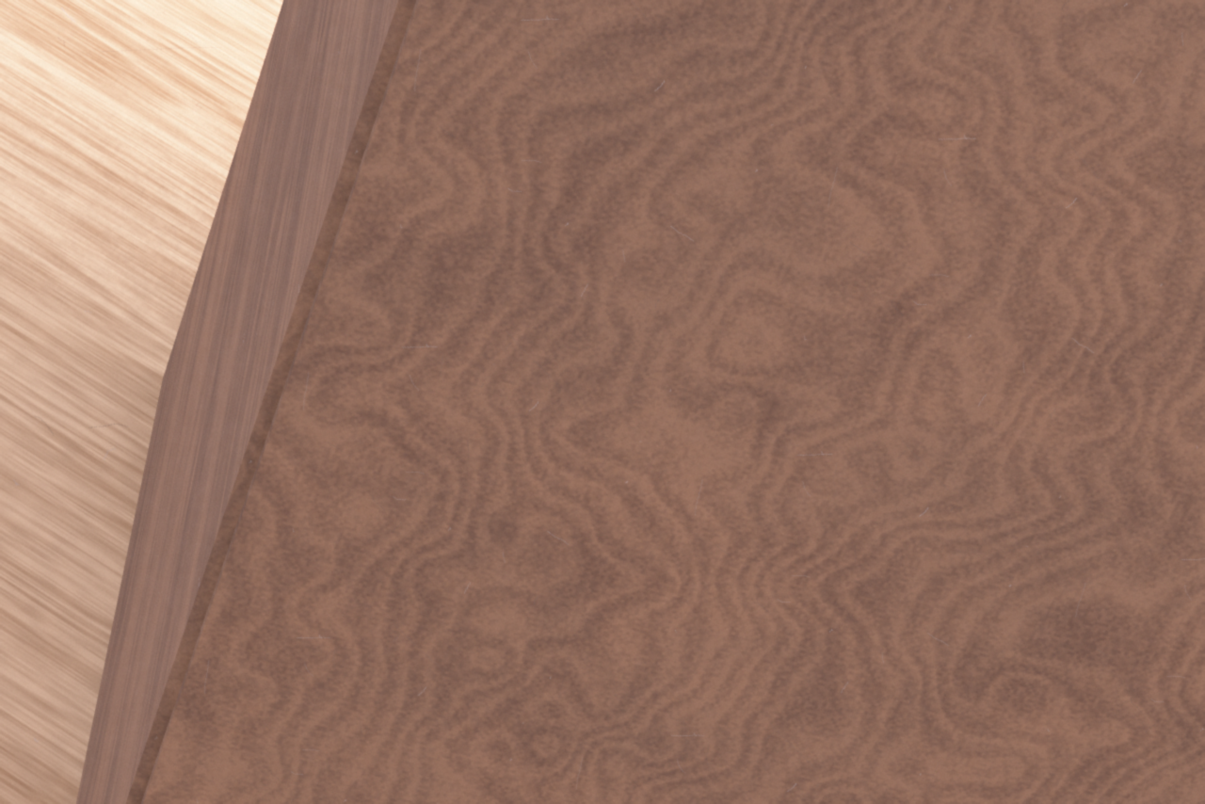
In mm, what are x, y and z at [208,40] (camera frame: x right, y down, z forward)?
(-138, -127, 1527)

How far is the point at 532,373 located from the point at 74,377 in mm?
451

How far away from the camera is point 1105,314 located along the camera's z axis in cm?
92.9

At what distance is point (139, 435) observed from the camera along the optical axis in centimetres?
136.1

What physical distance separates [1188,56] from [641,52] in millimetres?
112

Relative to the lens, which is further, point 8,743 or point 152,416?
point 152,416

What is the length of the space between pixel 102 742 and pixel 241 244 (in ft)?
0.468

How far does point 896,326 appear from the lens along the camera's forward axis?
3.063 feet

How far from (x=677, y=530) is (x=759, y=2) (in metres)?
0.143

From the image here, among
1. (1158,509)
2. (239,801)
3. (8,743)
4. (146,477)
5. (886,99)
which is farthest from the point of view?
(146,477)

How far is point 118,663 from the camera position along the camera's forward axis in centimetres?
121.8

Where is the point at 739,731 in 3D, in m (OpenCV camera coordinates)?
(0.032, 0.077, 1.012)

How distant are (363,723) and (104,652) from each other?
0.283 metres

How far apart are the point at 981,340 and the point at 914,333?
14 millimetres

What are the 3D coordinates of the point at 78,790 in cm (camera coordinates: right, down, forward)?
(-14.9, 11.1, 123.9)

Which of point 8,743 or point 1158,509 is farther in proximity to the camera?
point 8,743

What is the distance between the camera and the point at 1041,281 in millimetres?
924

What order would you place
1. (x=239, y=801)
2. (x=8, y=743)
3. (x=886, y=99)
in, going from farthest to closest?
1. (x=8, y=743)
2. (x=239, y=801)
3. (x=886, y=99)

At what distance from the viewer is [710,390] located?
0.947 meters

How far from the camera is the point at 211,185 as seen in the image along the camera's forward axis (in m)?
1.466

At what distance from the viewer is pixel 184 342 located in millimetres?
1317

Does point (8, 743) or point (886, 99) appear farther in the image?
point (8, 743)

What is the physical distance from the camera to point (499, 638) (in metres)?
0.997
